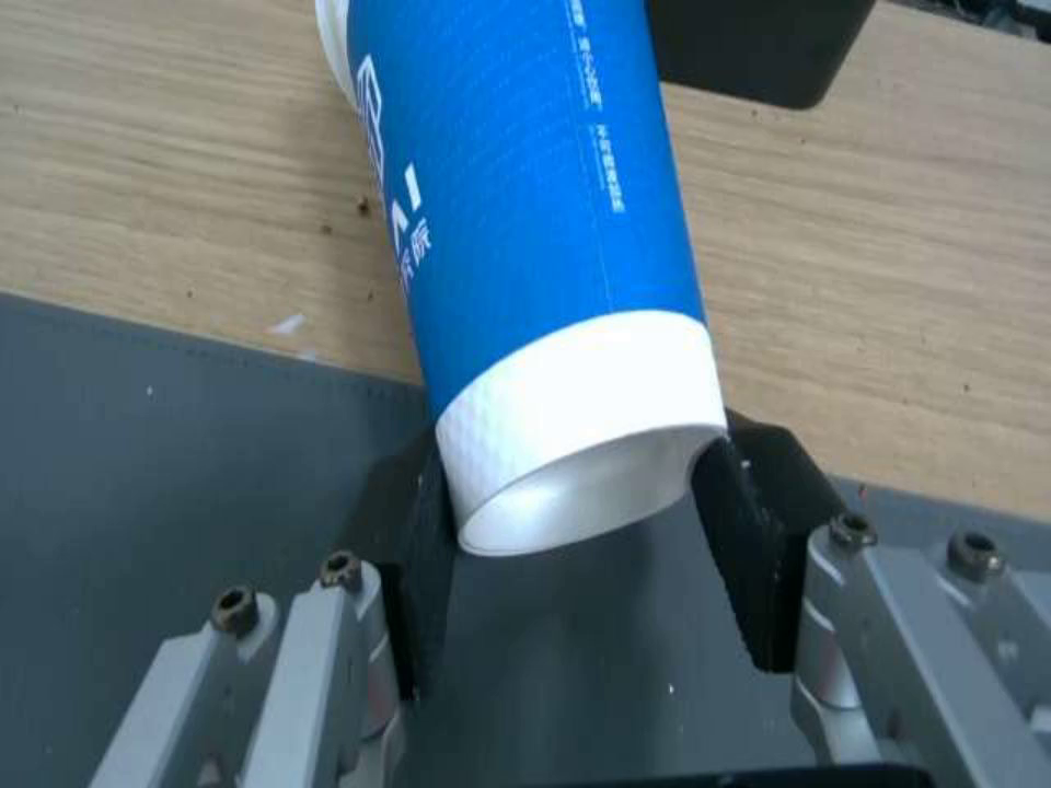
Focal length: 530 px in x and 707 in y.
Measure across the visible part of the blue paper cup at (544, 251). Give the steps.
Actual size ~ 5.8 cm
Opposite edges: (401, 280), (685, 224)
Size in pixels = sqrt((685 - 401)**2 + (280 - 224)**2) = 289 px
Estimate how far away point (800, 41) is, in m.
0.222
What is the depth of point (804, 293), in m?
0.199
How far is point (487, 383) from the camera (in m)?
0.096
